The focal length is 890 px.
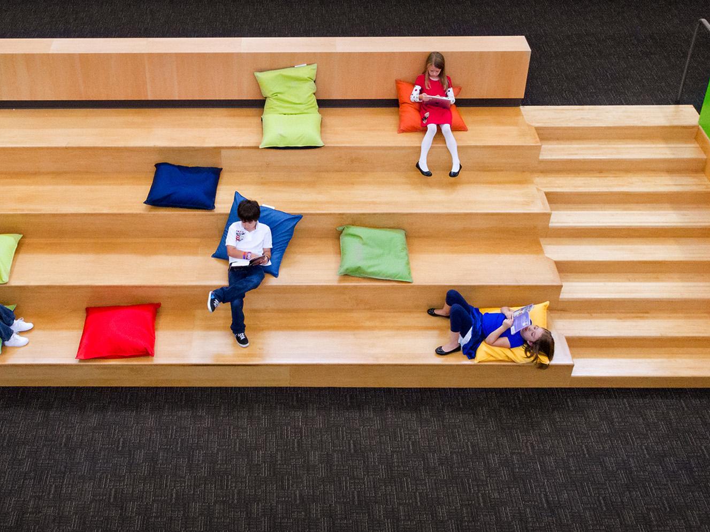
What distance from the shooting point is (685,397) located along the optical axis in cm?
545

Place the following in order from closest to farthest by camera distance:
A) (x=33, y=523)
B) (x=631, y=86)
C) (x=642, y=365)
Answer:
(x=33, y=523)
(x=642, y=365)
(x=631, y=86)

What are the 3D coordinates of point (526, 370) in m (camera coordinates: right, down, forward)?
(1.04, 0.63, 5.38)

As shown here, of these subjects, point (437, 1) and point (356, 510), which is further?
point (437, 1)

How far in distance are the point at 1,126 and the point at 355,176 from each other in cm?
250

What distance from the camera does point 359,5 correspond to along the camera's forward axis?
307 inches

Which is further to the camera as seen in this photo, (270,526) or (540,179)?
(540,179)

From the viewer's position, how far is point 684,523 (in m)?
4.71

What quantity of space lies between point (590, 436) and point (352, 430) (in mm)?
1388

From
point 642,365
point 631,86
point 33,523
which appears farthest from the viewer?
point 631,86

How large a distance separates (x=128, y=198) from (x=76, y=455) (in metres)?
1.77

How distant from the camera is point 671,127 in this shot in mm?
6463

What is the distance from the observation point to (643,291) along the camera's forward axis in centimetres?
578

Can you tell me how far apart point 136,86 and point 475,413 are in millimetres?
3313

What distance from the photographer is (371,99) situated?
6.46 metres

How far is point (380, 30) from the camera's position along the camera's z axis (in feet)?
24.3

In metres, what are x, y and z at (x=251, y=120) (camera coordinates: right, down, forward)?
(-0.74, -1.04, 6.31)

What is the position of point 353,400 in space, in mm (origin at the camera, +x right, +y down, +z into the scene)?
(-10, 812, 5352)

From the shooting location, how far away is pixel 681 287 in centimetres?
581

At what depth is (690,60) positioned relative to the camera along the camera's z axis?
23.3 ft

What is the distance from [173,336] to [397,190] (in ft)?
5.86

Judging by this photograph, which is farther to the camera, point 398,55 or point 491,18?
point 491,18

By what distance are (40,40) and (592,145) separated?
405 centimetres
